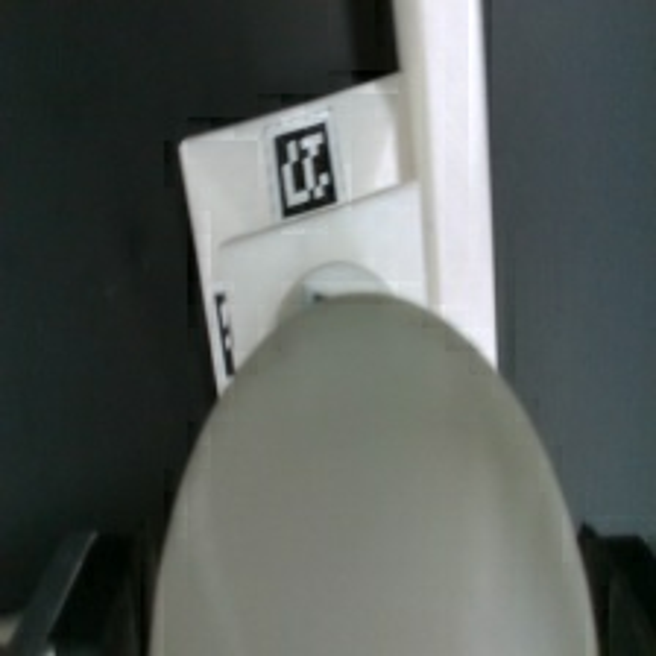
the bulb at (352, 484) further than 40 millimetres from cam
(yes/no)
yes

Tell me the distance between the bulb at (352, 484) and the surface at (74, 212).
150 millimetres

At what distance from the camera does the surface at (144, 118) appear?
170 millimetres

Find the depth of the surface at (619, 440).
221 millimetres

